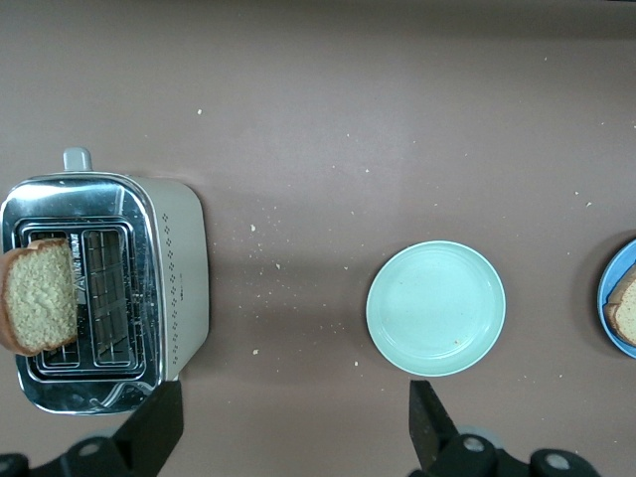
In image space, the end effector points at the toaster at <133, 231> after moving up.
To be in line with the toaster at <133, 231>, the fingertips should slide 17 centimetres to the left.
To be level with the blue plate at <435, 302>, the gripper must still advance 39 centimetres.
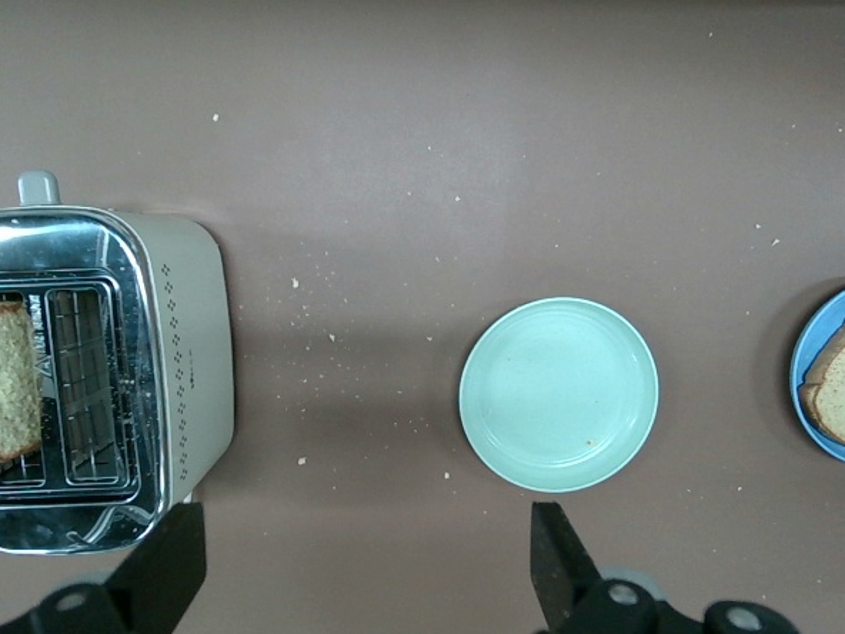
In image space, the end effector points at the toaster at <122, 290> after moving up.
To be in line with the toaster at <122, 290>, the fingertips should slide 18 centimetres to the left.
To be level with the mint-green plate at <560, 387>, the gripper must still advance 40 centimetres.
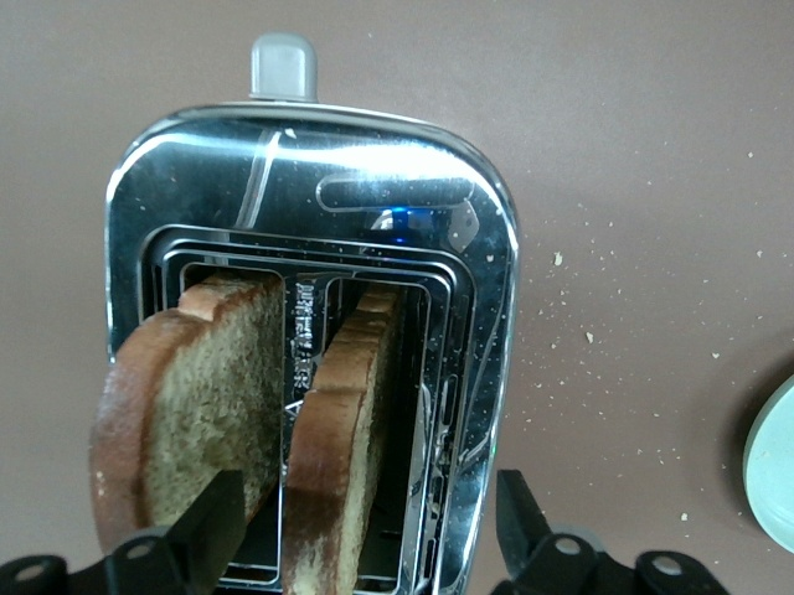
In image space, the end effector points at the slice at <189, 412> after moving up.
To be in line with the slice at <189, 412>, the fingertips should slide 6 centimetres to the left.
